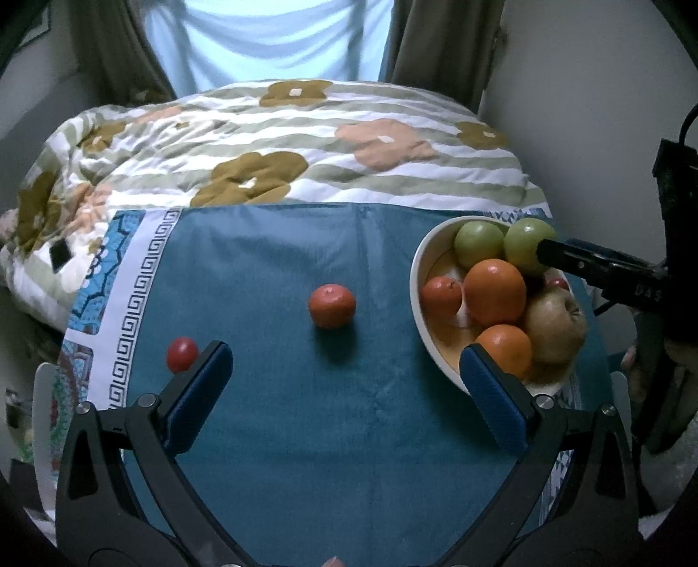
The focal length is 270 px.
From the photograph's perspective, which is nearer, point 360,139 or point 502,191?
point 502,191

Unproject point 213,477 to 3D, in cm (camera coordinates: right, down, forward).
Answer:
(-10.6, 16.6, 14.3)

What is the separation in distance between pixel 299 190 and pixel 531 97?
3.334 feet

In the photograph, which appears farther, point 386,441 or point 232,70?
point 232,70

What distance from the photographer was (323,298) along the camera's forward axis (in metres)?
0.209

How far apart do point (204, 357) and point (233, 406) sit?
12.6 centimetres

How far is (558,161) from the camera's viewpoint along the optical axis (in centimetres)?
69.0

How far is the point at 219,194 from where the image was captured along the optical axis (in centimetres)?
57.8

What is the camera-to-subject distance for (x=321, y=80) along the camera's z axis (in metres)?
0.922

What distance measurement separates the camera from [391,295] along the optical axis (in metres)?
0.246

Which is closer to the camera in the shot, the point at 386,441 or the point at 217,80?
the point at 386,441

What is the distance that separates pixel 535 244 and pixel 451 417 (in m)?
0.161

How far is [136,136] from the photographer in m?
0.682

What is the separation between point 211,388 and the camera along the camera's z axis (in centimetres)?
8.3

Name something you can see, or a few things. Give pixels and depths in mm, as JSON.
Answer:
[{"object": "small red tomato", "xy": [181, 353], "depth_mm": 177}, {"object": "tangerine", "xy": [332, 306], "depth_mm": 206}, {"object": "green apple", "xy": [526, 244], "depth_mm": 192}, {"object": "cream bowl", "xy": [421, 279], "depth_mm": 230}, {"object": "blue cloth", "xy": [279, 414], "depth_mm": 182}]

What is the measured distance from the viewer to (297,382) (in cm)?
19.8

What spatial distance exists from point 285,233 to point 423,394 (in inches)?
8.13

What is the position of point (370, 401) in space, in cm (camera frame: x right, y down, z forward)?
(1.8, 10.5, 19.2)
